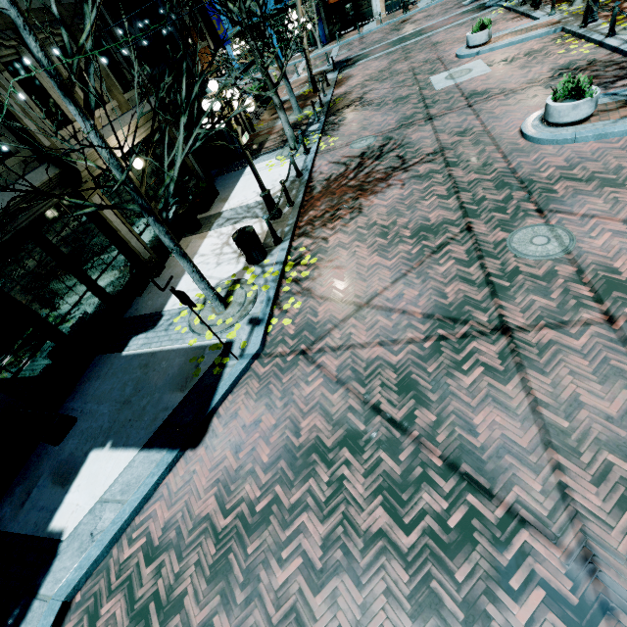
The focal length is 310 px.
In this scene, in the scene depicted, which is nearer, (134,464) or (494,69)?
(134,464)

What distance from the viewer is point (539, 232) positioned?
5953mm

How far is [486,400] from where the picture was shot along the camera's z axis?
4305 millimetres

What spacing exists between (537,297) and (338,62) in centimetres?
2686

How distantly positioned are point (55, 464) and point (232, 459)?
3.88 meters

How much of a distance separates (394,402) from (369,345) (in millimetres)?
1164

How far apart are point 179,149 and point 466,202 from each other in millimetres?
6211

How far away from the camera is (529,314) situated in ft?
16.1

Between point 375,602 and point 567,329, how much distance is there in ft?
14.2

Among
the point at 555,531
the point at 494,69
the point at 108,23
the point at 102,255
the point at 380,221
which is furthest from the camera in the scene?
the point at 494,69

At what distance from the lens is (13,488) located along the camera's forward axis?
602 cm

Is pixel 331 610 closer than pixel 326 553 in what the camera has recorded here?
Yes

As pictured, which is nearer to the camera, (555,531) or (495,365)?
(555,531)

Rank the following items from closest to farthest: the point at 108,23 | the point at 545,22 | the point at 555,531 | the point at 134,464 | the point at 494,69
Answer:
the point at 555,531, the point at 134,464, the point at 108,23, the point at 494,69, the point at 545,22

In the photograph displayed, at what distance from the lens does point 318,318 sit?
6441 millimetres

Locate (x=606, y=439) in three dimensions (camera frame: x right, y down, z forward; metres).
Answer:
(3.36, 1.44, 3.59)

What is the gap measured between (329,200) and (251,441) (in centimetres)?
739

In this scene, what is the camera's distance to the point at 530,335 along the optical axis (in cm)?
470

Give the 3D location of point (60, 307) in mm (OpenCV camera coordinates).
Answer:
(-6052, -152, 7492)

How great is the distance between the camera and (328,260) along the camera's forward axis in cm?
767

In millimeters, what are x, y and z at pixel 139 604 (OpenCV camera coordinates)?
(-2269, 3802, 4090)

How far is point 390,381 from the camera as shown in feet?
16.3

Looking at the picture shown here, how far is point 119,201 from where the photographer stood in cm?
907
